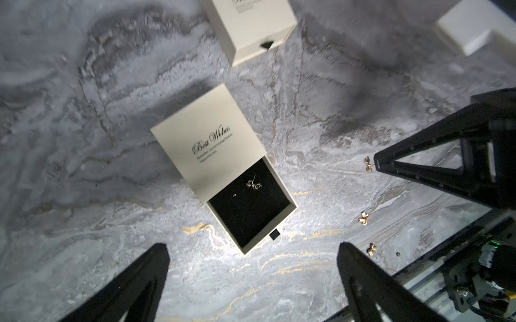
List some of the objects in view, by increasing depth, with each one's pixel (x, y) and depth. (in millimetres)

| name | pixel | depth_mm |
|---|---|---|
| cream jewelry box | [210, 141] | 169 |
| cream jewelry box | [245, 30] | 182 |

